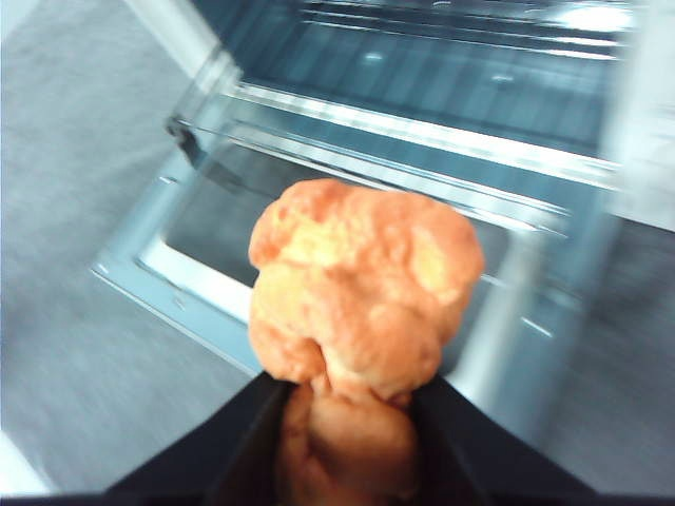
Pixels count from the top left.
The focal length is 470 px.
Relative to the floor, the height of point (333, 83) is 2.0 centimeters.
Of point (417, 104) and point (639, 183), point (639, 183) is higher.
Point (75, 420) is 0.0 centimeters above the floor.
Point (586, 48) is 1.7 centimeters above the floor.
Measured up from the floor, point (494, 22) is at 2.5 centimeters.
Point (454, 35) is 1.8 centimeters above the floor.
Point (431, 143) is 2.7 centimeters above the floor.
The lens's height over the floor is 27.1 centimeters.
